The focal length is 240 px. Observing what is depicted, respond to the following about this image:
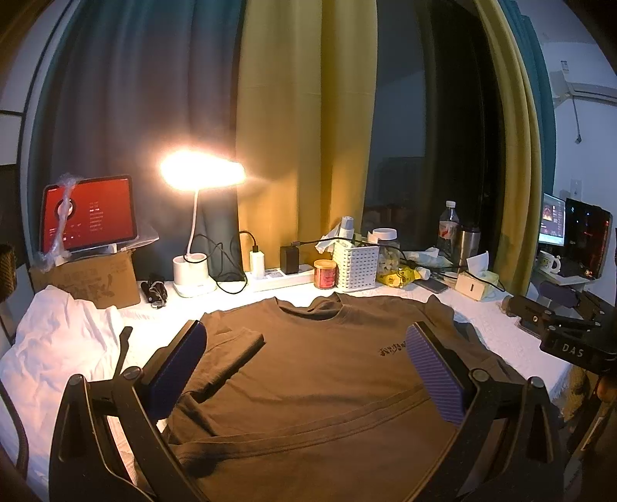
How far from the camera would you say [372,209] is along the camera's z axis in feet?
3.096

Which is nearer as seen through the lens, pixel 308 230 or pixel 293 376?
pixel 293 376

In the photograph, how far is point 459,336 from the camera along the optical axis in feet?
1.157

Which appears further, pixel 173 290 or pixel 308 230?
pixel 308 230

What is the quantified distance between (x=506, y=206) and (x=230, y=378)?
0.980 metres

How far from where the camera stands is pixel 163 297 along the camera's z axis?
17.59 inches

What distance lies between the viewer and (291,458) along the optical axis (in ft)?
0.600

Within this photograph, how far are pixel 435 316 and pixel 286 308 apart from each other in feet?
1.019

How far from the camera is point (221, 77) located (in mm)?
410

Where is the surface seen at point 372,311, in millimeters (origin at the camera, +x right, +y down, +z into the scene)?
(135, 115, 465)

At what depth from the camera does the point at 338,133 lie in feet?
1.702

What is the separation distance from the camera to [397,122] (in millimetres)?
915

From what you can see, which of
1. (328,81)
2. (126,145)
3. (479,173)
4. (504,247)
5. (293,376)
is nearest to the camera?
(293,376)

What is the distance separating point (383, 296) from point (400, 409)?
0.307m

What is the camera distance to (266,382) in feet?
0.974

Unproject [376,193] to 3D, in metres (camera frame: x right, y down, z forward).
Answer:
(0.294, -0.264, 0.948)

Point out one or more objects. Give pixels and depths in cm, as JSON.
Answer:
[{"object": "brown t-shirt", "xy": [320, 386], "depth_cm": 29.4}]

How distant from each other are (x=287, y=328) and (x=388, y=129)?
3.084ft
